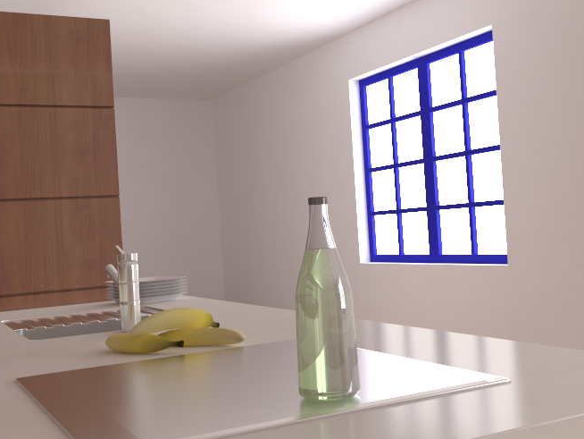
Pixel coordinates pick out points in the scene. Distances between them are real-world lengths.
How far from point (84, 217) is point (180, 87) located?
183 inches

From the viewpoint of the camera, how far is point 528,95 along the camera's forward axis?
4.37 meters

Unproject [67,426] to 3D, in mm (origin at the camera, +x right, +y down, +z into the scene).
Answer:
(-242, 223, 877)

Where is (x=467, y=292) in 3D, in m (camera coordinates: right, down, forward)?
(1.11, 0.46, 4.96)

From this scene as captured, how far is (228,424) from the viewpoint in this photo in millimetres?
820

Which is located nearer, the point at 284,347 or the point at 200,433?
the point at 200,433

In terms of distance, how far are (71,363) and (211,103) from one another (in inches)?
302

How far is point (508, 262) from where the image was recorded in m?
4.59

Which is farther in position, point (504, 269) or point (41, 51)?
point (504, 269)

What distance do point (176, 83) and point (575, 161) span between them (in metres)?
4.68

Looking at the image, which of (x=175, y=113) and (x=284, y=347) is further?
(x=175, y=113)

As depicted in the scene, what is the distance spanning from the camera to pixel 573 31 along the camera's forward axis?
4.04 m

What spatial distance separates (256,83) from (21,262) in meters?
4.65

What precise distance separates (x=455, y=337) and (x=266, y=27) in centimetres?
481

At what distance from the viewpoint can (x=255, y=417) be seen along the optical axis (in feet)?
2.75

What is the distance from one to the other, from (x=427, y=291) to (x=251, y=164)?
3121 millimetres

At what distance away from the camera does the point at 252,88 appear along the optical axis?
786 centimetres

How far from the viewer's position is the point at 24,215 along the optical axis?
345cm

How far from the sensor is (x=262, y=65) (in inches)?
283

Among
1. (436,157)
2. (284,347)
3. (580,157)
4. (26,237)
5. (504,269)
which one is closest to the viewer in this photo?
(284,347)

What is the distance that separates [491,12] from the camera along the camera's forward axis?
4.62 meters

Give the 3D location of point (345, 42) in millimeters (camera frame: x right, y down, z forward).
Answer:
(417, -1386, 6181)

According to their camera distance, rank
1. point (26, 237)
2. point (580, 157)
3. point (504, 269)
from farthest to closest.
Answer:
point (504, 269) > point (580, 157) > point (26, 237)
